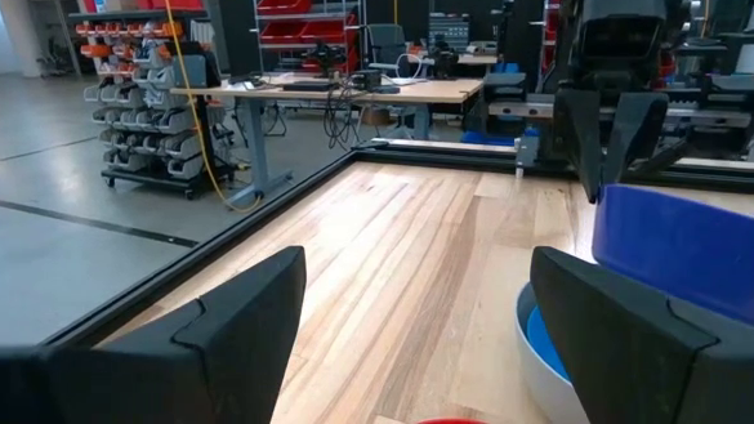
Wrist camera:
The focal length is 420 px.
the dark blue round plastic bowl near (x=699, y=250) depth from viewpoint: 20 centimeters
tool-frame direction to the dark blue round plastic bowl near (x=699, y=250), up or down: down
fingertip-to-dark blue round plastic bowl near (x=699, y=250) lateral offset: 14 centimeters to the right
